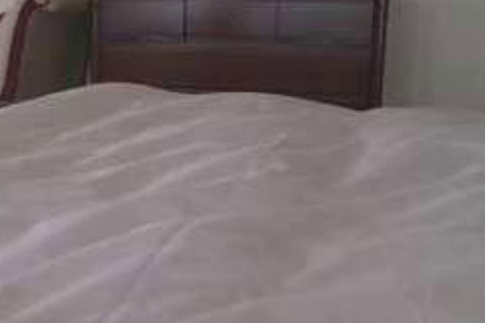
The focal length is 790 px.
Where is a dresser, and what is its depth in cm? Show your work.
Location: (307, 39)
Edge pixels: (92, 27), (384, 47)
Span in the image = sqrt((384 - 92)^2 + (47 - 27)^2) = 293 px
Physical span ≈ 112.2 cm
Depth = focal length * physical span / span in the image = 790 * 112.2 / 293 = 302.5 cm
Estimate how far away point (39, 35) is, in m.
3.028
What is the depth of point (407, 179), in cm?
83.7
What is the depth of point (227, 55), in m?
3.009
